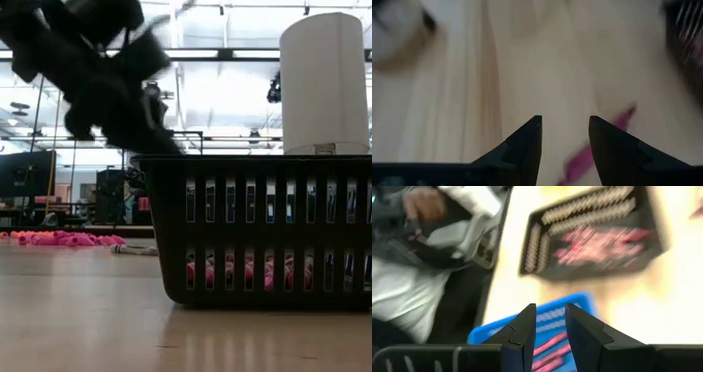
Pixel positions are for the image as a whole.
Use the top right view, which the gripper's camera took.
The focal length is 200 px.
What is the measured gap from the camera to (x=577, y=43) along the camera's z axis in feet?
0.829

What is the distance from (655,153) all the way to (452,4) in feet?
1.416

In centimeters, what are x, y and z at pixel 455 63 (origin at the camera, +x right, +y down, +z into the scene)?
(-12.4, -4.5, 30.7)

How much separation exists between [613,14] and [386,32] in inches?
14.45

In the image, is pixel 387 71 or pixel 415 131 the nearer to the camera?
pixel 415 131

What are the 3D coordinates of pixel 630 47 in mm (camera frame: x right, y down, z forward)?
(110, -53, 226)

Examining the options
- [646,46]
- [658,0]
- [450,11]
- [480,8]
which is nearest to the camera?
[646,46]

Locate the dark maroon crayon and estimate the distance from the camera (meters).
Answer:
[580,164], 0.180 meters

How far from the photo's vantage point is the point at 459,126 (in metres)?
0.250

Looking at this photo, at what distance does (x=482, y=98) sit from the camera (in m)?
0.260

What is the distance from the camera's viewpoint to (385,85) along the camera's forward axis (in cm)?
33.5

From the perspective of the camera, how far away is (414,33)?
0.321m

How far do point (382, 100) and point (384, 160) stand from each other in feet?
0.342

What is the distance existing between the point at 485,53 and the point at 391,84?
17.0cm

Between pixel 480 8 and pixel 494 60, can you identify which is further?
pixel 480 8

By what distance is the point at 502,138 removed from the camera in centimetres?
22.4

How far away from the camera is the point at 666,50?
0.683ft

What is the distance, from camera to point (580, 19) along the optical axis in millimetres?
271
